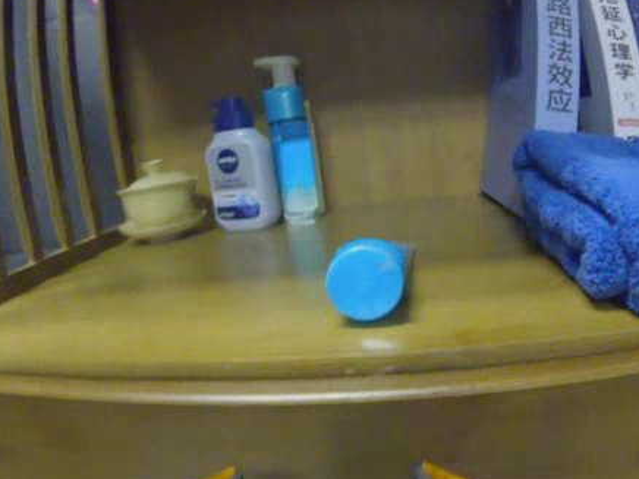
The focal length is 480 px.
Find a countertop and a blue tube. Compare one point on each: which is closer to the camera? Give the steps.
Countertop: pixel (198, 312), depth: about 23.3 cm
Blue tube: pixel (370, 277), depth: about 18.7 cm
Compare the depths: 18.7 < 23.3
Closer: blue tube
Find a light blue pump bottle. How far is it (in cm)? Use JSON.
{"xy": [292, 141], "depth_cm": 41.4}
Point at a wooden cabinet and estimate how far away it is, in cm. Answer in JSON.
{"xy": [8, 437], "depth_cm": 19.4}
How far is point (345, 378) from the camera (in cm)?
16.8
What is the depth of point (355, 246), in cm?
18.7
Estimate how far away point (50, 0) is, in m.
0.345
